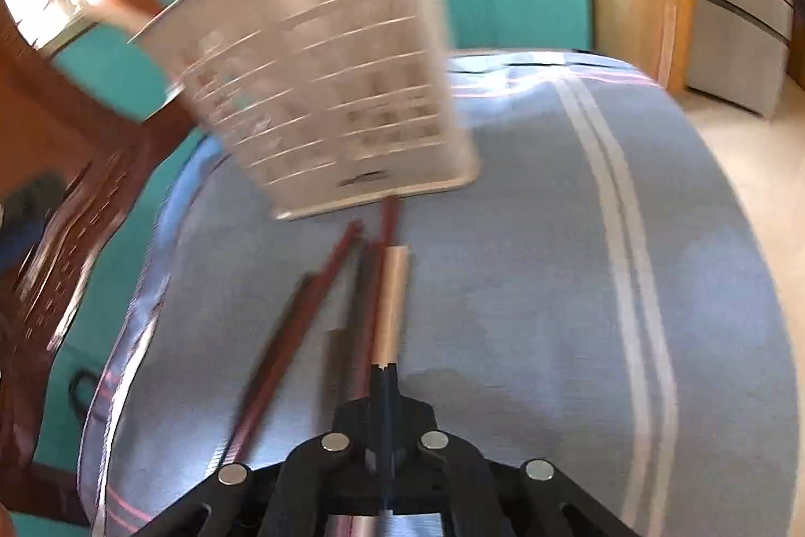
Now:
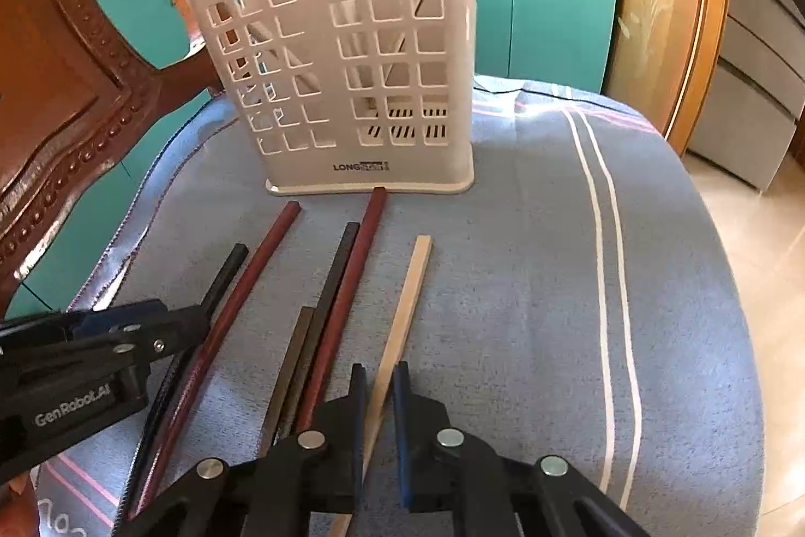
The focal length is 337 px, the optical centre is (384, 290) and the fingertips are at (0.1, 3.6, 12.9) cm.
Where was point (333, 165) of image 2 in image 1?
[335, 182]
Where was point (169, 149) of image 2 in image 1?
[176, 191]
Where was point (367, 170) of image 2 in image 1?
[370, 181]
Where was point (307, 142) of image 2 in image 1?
[302, 166]
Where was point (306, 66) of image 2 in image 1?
[284, 94]
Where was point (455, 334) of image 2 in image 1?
[479, 331]
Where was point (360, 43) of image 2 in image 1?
[332, 60]
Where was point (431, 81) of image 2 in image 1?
[411, 84]
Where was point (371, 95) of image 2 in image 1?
[353, 109]
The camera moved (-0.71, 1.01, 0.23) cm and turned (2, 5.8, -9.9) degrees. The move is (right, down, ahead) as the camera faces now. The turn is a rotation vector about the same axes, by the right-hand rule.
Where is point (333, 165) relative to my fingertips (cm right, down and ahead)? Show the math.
Same point in image 1: (335, 182)
Lens distortion: too large to triangulate
Estimated depth ≈ 18.4 cm
Right of the camera ≈ -3.0 cm
Down from the camera ≈ -7.2 cm
Offset = (right, down, depth) − fingertips = (-3.0, -7.2, 18.4) − (0.1, 3.6, 12.9) = (-3.1, -10.8, 5.5) cm
If I closed now, would that point be between the fingertips? no
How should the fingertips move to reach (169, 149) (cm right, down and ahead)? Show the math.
Same point in image 1: (176, 191)
Lens distortion: too large to triangulate
Estimated depth ≈ 22.0 cm
Right of the camera ≈ -17.9 cm
Down from the camera ≈ -11.7 cm
Offset = (right, down, depth) − fingertips = (-17.9, -11.7, 22.0) − (0.1, 3.6, 12.9) = (-18.0, -15.3, 9.1) cm
If I closed now, would that point be between the fingertips? no
